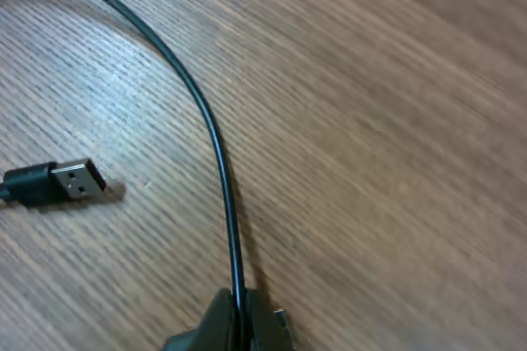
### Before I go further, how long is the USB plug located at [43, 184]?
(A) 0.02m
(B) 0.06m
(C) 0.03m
(C) 0.03m

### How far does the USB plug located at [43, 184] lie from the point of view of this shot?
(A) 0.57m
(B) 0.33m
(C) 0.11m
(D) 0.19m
(C) 0.11m

